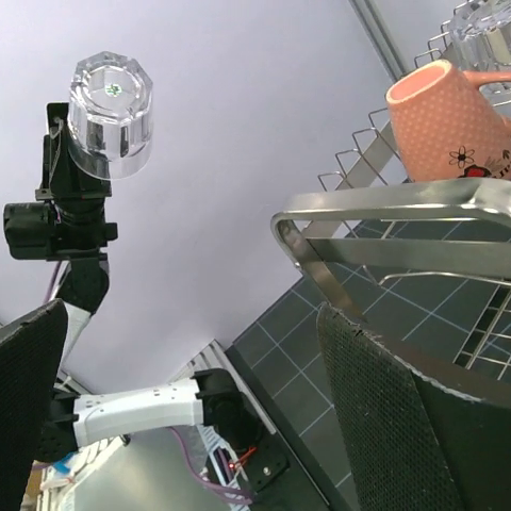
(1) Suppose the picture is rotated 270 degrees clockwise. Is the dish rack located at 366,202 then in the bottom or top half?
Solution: Top
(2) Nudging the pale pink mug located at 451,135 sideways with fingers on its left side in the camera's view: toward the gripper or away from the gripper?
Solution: Away from the gripper
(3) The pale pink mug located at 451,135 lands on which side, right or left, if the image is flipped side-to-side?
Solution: Left
